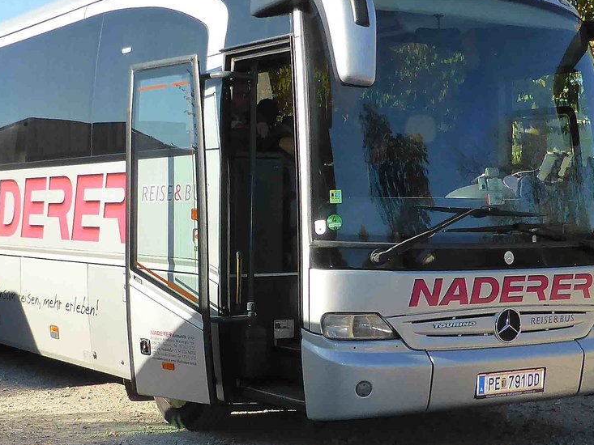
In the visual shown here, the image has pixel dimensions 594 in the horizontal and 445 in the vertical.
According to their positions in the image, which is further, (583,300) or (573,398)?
(573,398)

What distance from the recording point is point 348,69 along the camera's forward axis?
5.88 metres

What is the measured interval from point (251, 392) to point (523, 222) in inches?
88.8

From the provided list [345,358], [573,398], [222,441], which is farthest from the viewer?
[573,398]

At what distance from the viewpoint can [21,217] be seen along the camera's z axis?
1067cm

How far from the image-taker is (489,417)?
345 inches

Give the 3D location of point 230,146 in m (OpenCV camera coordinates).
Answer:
(-0.48, -0.55, 7.54)

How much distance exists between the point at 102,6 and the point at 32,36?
1.72m

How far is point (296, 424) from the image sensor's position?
28.0 feet

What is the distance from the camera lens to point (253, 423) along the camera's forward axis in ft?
28.1

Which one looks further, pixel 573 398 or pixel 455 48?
pixel 573 398

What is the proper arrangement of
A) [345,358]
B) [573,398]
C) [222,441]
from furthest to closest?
[573,398] → [222,441] → [345,358]

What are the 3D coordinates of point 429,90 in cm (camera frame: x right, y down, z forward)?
(88, -89, 708)

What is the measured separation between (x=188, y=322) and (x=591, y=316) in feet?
9.50

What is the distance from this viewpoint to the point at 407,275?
268 inches

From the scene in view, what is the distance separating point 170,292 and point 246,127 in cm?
139

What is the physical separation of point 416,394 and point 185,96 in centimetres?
279

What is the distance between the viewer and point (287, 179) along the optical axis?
7.83 m

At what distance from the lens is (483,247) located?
278 inches

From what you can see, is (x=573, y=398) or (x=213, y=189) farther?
(x=573, y=398)

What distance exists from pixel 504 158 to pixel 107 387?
515 centimetres

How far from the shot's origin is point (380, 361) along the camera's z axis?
674cm

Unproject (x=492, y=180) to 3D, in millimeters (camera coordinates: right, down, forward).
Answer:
(1314, -282, 7164)
